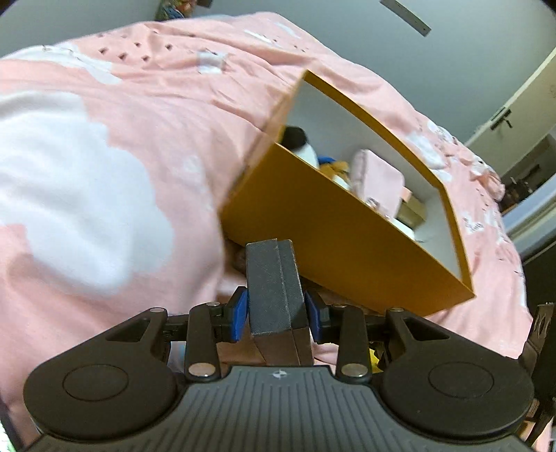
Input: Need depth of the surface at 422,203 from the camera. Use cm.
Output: about 39.6 centimeters
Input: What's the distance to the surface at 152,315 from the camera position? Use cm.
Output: about 8.5 centimeters
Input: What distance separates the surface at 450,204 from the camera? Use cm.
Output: about 34.3 centimeters
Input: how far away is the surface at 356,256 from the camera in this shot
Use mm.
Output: about 224 millimeters
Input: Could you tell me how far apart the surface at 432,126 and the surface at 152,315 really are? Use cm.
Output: about 130.0 centimeters
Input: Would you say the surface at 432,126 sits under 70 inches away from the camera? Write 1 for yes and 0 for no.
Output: 1
